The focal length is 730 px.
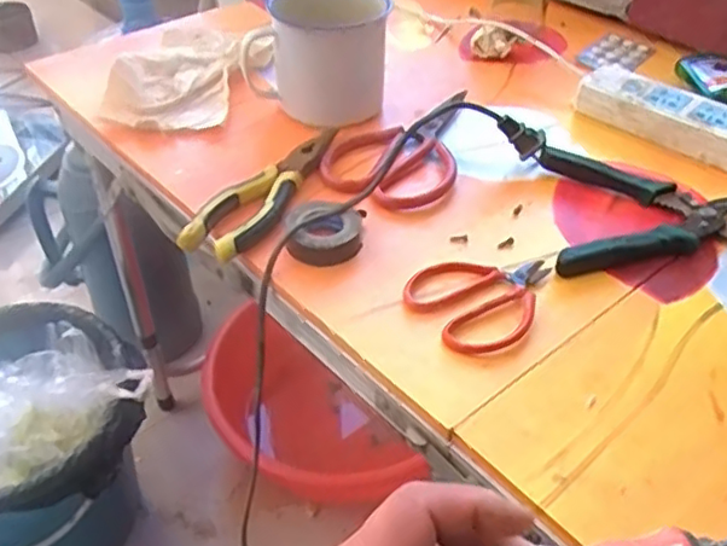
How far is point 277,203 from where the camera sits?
554 mm

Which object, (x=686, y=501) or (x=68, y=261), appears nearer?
(x=686, y=501)

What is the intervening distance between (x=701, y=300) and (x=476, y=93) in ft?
1.007

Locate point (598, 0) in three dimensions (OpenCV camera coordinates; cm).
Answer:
(25.5, -29.5, 79.4)

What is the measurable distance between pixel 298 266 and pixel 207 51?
0.325m

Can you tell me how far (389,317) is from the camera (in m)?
0.479

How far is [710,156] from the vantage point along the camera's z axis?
60.2cm

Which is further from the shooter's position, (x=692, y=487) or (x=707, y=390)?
(x=707, y=390)

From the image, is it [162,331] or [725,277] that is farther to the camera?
[162,331]

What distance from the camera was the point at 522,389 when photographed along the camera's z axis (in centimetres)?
43.6

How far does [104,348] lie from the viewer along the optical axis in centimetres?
84.7

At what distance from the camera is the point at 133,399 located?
2.614 feet

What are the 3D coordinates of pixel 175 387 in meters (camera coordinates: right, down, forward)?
(-0.279, 0.169, 1.087)

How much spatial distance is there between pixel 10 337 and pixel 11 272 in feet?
1.776

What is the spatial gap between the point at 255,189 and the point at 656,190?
30.5cm

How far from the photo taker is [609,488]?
1.268 feet

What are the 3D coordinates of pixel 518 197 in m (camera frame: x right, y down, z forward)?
(0.122, -0.060, 0.578)

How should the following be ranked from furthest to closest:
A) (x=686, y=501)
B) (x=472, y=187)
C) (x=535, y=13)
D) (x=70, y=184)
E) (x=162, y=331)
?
(x=162, y=331) → (x=70, y=184) → (x=535, y=13) → (x=472, y=187) → (x=686, y=501)

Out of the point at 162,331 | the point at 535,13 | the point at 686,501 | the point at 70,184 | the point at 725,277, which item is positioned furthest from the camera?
the point at 162,331

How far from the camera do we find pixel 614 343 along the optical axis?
18.22 inches

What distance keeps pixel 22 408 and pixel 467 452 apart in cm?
57.8

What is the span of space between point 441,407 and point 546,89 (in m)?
0.407

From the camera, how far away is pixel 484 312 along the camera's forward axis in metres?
0.479
